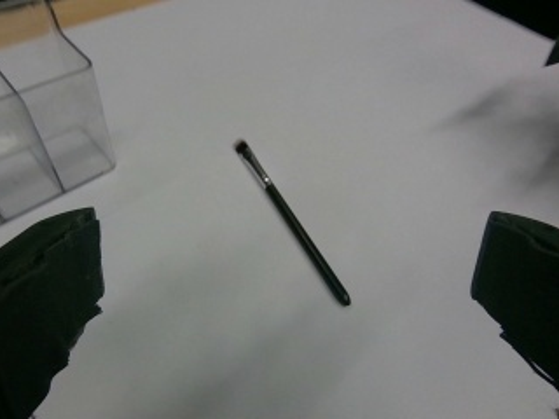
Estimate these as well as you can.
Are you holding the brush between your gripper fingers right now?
No, the brush is lying on the white surface between your open fingers.
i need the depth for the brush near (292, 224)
Around 10.6 in.
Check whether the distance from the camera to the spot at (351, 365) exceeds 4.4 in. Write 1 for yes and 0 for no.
1
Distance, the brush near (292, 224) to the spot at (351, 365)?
Around 3.9 in.
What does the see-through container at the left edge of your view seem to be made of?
It seems to be made of clear plastic.
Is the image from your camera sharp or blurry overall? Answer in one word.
Blurry
